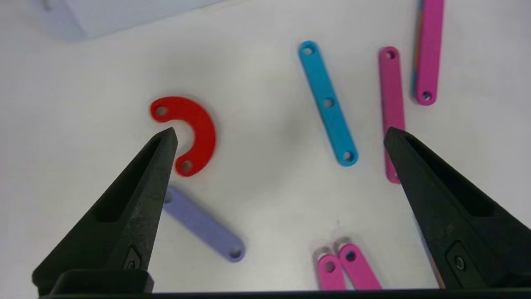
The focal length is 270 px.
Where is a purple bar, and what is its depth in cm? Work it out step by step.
Pixel: (203, 226)
Edges: (195, 235), (211, 215)
Size in the image = √((211 - 195)² + (235 - 215)²) = 26 px
Real size ≈ 2.0 cm
Distance from the camera = focal length · real size / size in the image = 270 · 2.0 / 26 = 20.8 cm
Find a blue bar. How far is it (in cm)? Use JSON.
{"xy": [327, 101], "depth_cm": 24.2}
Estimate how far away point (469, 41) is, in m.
0.267
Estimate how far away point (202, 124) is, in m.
0.225
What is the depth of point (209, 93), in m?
0.235
